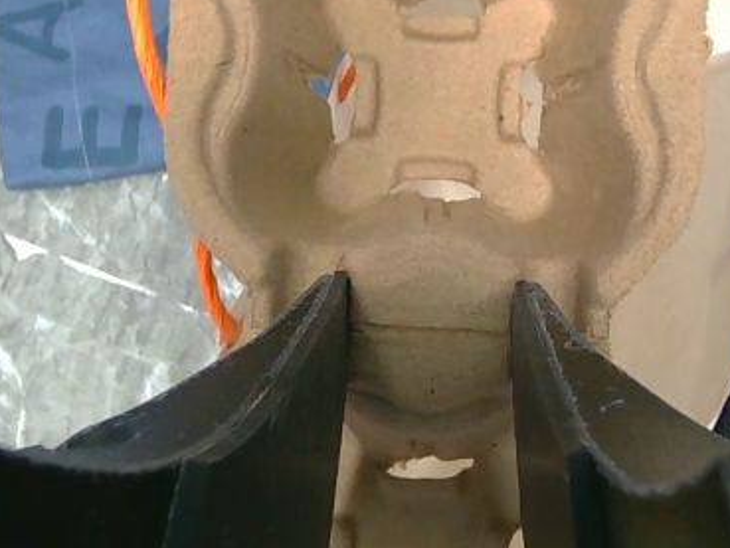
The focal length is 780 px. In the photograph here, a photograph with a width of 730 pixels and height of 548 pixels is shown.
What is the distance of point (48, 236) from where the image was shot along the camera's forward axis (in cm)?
49.0

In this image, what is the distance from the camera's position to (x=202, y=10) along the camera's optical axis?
152 mm

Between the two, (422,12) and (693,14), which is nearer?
(693,14)

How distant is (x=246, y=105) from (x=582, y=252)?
0.073m

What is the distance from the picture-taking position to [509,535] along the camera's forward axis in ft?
0.555

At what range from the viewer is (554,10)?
0.180 meters

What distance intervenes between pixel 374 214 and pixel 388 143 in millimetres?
24

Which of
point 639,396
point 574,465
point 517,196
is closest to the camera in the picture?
point 574,465

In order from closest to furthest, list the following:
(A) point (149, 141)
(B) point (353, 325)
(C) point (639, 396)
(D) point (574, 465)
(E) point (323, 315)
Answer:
(D) point (574, 465) < (C) point (639, 396) < (E) point (323, 315) < (B) point (353, 325) < (A) point (149, 141)

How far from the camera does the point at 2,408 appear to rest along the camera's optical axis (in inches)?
18.35

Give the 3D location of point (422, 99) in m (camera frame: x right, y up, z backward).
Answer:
(0.014, 0.043, -0.188)

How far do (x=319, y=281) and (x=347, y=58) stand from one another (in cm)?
6.9

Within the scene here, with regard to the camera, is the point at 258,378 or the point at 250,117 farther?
the point at 250,117

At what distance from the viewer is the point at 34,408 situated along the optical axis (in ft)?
1.525

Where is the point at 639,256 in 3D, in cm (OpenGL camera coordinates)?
(5.2, 0.3, -14.2)

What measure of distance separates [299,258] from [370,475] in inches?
2.08

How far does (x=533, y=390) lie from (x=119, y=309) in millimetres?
411

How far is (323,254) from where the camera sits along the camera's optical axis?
0.156m

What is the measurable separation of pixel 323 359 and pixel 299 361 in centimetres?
1.1

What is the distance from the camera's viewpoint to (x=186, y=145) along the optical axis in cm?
15.2

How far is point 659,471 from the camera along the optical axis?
0.212ft

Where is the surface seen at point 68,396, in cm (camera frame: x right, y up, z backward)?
(-16.5, -6.8, -46.5)

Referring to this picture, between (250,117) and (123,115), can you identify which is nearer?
(250,117)
